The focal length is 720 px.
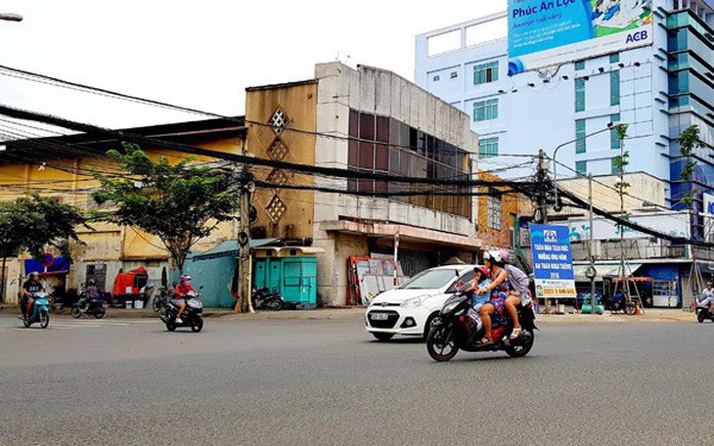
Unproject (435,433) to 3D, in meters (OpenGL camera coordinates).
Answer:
(0.56, -1.51, -5.17)

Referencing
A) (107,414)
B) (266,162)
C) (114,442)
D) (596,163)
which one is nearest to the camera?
(114,442)

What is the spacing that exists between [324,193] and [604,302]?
17585 millimetres

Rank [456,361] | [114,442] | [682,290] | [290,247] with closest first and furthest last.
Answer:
1. [114,442]
2. [456,361]
3. [290,247]
4. [682,290]

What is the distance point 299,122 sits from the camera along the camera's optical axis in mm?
30750

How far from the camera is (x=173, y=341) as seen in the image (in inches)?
566

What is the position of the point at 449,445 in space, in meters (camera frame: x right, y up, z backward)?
(0.62, -1.49, -4.83)

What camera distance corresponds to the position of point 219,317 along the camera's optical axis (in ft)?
84.4

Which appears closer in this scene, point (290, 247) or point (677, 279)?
point (290, 247)

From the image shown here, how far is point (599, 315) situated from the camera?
2853 centimetres

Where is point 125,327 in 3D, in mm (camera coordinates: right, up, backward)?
(-6432, -2896, -20094)

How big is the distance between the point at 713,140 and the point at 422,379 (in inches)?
2709

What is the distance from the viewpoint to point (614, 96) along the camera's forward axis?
61.0m

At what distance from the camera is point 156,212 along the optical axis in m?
26.5

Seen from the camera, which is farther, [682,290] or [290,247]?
[682,290]

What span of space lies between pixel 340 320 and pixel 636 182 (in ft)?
117

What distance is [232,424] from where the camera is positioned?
5492mm

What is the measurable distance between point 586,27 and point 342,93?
31.6 meters

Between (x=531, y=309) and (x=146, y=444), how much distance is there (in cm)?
694

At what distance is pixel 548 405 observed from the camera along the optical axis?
6375 mm

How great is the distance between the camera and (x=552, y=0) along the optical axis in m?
55.5

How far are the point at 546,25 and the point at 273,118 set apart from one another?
33.0 metres

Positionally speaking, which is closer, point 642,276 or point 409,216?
point 409,216
